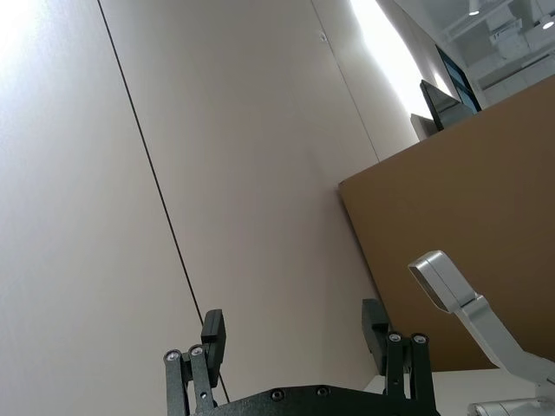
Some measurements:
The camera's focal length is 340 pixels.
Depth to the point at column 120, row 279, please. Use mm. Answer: approx. 514 mm
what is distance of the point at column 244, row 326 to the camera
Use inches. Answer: approx. 25.3 in
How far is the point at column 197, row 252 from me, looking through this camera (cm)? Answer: approx. 62.8 cm
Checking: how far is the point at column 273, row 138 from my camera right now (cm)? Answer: approx. 90.1 cm
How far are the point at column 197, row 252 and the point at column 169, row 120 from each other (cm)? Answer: approx. 26.9 cm
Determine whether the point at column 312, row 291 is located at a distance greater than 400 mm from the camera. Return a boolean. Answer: true
